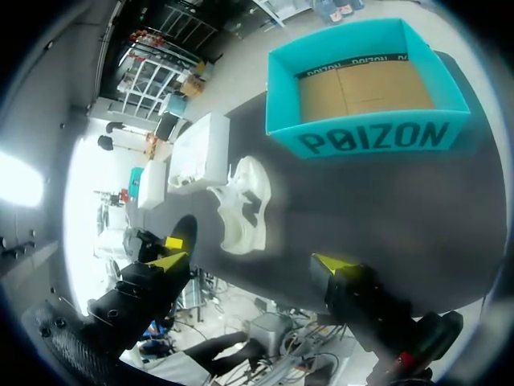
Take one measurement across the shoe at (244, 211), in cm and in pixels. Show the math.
Real size ≈ 23.3 cm
Opposite edges: (235, 171), (253, 249)
Size in pixels = sqrt((253 - 235)^2 + (249 - 171)^2) = 80 px
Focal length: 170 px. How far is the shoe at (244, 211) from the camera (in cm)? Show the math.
Distance from the camera = focal length * real size / size in pixels = 170 * 23.3 / 80 = 49.5 cm
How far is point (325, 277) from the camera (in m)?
0.08
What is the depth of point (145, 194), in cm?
106.0
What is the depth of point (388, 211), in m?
0.27
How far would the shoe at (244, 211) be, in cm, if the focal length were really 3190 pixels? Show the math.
Distance from the camera = focal length * real size / size in pixels = 3190 * 23.3 / 80 = 929.1 cm
